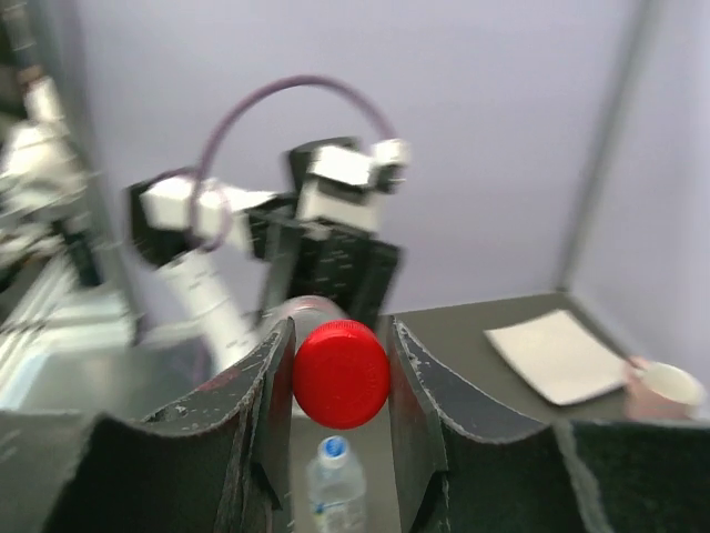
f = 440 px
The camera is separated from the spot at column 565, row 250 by 1.073 meters.
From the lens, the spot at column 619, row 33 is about 0.816 meters away.
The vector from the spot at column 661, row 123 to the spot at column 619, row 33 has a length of 0.189 meters.
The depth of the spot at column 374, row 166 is 0.299 meters.
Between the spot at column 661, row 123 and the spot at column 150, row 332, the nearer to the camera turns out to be the spot at column 661, row 123.
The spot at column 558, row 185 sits 0.968 meters from the camera.
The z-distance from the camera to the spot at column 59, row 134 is 0.700 meters.
